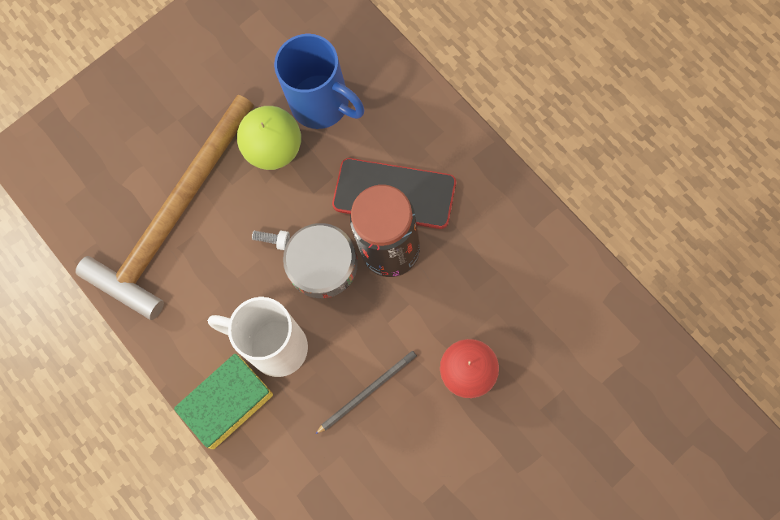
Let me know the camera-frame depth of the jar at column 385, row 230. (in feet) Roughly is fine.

4 feet

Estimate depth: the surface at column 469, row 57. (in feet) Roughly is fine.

7 feet

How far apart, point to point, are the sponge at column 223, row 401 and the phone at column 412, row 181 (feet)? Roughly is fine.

1 foot

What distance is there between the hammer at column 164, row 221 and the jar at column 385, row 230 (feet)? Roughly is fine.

1 foot

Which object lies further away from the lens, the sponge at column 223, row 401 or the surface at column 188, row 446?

the surface at column 188, row 446

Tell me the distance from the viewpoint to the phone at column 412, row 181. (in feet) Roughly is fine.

4 feet

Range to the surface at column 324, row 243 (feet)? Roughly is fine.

4 feet

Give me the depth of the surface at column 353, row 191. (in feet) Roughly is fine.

4 feet

